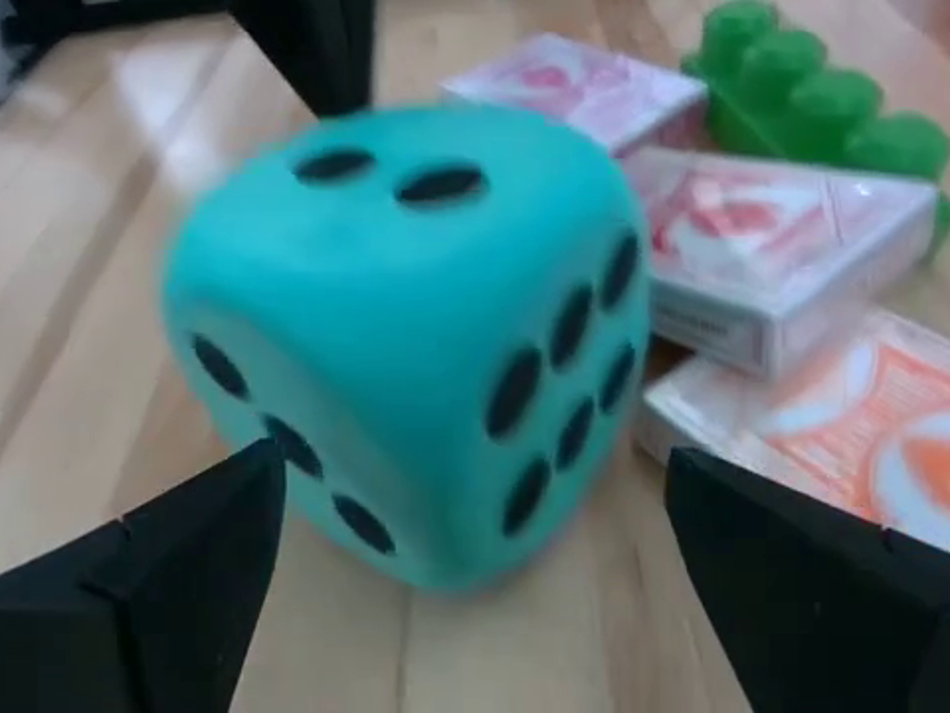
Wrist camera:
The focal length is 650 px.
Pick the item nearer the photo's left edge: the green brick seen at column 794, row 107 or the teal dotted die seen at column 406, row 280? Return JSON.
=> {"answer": "the teal dotted die"}
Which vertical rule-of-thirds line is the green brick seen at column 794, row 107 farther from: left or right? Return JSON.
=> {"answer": "left"}
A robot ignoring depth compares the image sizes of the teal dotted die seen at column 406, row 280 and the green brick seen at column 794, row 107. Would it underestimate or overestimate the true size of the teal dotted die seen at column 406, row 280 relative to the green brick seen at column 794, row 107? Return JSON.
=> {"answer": "overestimate"}
